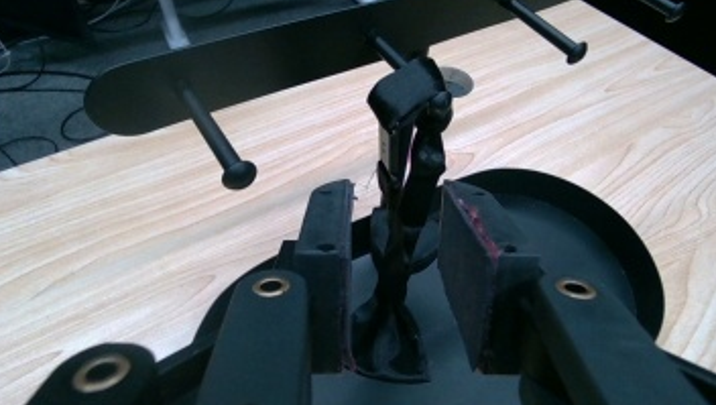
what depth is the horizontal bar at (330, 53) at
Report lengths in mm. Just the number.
148

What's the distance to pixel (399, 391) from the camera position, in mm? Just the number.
257

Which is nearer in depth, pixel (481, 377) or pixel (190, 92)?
pixel (190, 92)

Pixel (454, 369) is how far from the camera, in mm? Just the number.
265

